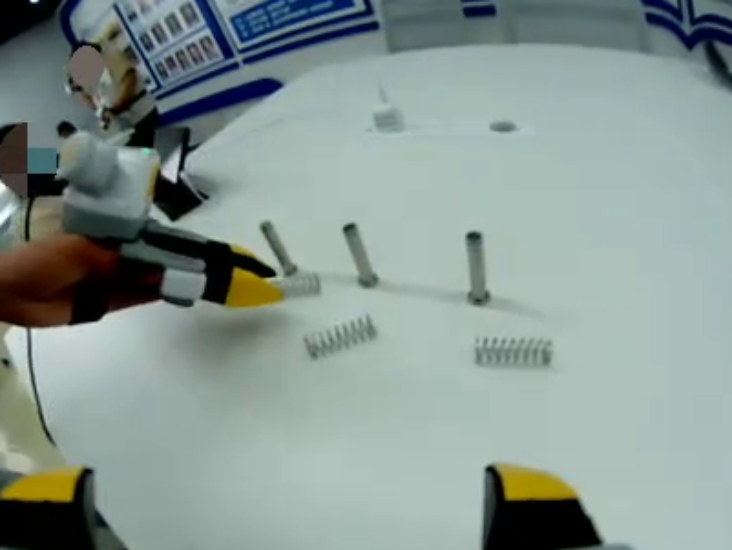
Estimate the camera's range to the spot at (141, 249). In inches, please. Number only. 9.3
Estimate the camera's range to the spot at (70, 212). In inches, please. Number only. 8.1
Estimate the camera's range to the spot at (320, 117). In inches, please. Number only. 27.4
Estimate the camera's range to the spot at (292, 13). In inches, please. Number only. 81.6
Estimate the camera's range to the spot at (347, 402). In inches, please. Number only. 9.5
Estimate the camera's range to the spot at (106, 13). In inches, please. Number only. 95.9
